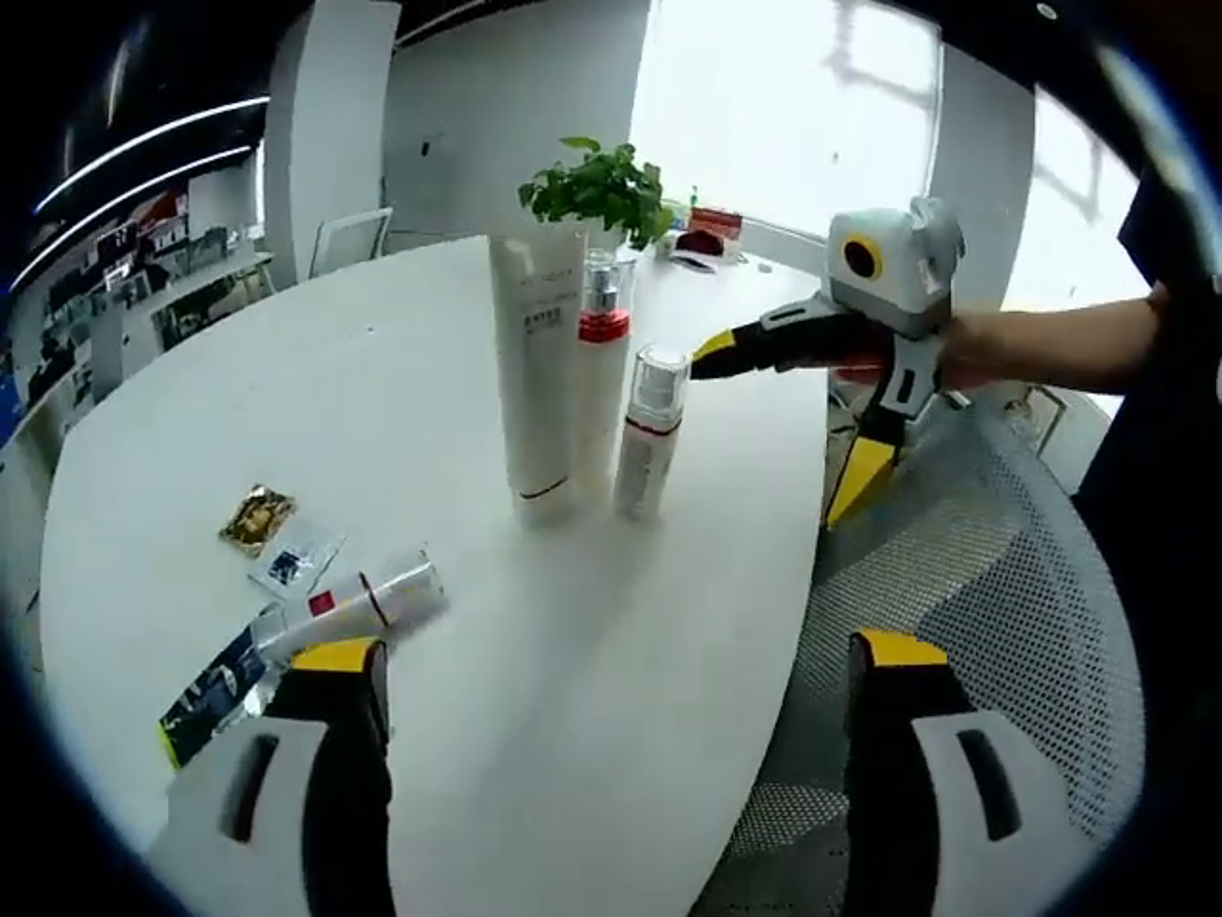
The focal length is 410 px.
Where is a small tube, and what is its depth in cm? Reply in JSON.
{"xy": [659, 377], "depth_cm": 21.3}
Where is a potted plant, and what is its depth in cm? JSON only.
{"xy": [613, 191], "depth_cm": 79.5}
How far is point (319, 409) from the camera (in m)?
0.336
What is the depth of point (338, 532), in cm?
23.3
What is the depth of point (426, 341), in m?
0.478
